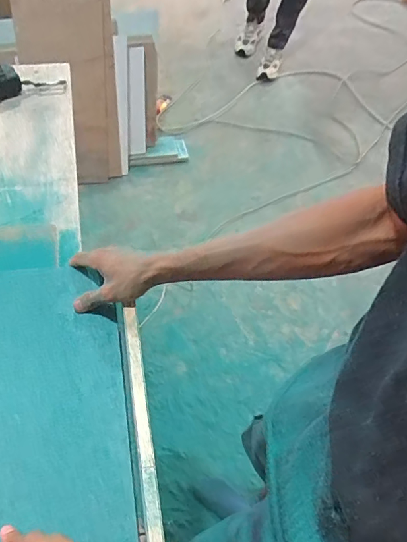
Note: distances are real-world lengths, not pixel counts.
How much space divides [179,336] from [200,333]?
0.278ft

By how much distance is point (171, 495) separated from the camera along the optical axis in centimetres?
113.0

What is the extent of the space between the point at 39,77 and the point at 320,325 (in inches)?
51.51

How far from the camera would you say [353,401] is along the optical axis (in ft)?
1.29

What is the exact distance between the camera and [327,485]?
40.1cm

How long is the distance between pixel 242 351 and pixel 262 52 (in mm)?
1566

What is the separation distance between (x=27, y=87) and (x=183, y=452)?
3.449 feet

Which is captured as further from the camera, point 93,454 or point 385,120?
point 385,120

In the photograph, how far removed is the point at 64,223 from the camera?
0.68 m

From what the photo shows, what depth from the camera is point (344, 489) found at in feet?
1.21

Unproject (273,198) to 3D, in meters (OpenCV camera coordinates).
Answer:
(0.269, -0.276, 1.953)

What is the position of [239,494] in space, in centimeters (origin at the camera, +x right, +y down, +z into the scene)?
(10.7, 69.9, 118.2)

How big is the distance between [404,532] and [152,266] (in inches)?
14.26

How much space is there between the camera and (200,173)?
6.430 ft

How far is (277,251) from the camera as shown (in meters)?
0.48

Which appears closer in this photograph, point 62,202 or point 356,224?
point 356,224

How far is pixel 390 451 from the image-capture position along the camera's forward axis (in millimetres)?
348

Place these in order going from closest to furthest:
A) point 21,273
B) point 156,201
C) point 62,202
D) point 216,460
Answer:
point 21,273 → point 62,202 → point 216,460 → point 156,201

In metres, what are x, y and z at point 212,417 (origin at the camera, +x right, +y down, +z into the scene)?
(0.019, 0.491, 1.279)

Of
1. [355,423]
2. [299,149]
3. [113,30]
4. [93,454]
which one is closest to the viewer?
[355,423]

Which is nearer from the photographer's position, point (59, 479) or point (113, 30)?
point (59, 479)

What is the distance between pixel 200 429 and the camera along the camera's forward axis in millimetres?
1250

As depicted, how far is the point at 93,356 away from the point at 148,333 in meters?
0.96
